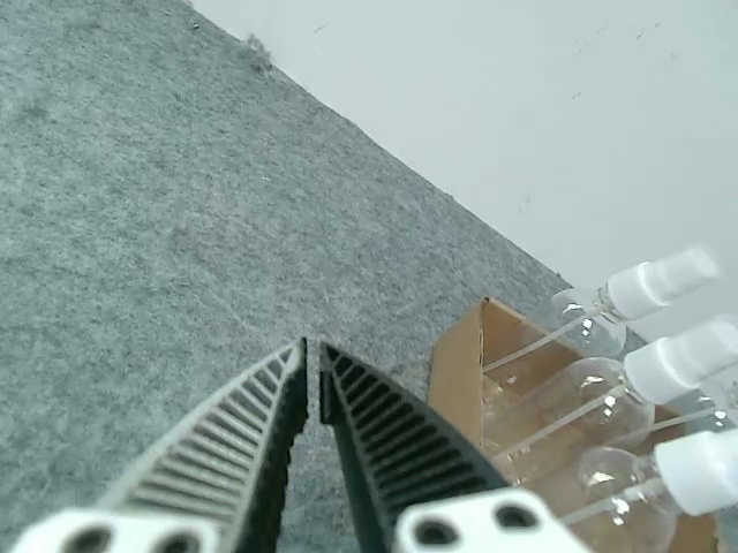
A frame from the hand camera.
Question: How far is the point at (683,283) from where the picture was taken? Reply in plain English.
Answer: The estimated depth of the point at (683,283) from the camera is 22.9 cm.

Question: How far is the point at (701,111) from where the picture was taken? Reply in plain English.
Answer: The estimated depth of the point at (701,111) from the camera is 44.2 cm.

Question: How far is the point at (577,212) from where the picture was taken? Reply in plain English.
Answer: The estimated depth of the point at (577,212) from the camera is 53.1 cm.

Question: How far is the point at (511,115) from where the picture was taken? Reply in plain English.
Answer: The estimated depth of the point at (511,115) from the camera is 49.6 cm.

